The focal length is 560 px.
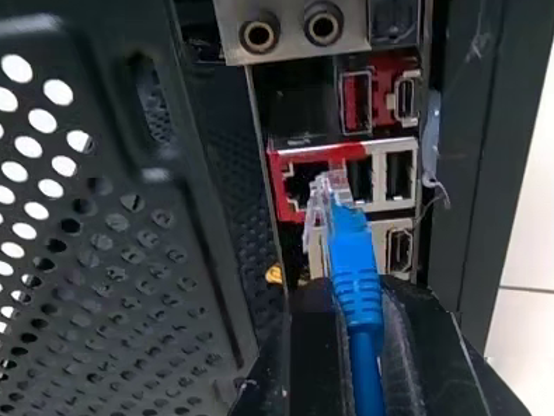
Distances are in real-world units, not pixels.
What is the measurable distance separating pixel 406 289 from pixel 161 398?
0.114m

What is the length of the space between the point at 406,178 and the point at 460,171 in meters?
0.012

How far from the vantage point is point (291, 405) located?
0.200 ft

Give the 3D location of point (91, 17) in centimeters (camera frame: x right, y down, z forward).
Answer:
(-3.1, -3.2, 9.7)

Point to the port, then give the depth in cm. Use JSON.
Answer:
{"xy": [307, 192], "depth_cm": 12.6}

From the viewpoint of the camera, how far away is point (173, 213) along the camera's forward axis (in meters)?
0.126

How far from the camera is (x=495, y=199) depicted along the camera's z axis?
12.7cm

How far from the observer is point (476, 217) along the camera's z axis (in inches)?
5.11

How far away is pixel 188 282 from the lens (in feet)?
0.461

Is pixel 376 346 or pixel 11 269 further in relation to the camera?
pixel 11 269

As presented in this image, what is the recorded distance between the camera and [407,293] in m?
0.080

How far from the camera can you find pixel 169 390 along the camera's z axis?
169mm

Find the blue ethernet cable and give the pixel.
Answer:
(347, 259)

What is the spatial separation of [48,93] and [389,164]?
0.071 m

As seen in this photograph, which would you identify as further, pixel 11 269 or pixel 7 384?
pixel 7 384

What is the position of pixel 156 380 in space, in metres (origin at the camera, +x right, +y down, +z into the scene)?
(-0.036, 0.052, 0.165)

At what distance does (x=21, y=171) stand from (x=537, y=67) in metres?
0.105

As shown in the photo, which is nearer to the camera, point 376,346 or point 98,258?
point 376,346

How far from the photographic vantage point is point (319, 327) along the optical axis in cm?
7.2
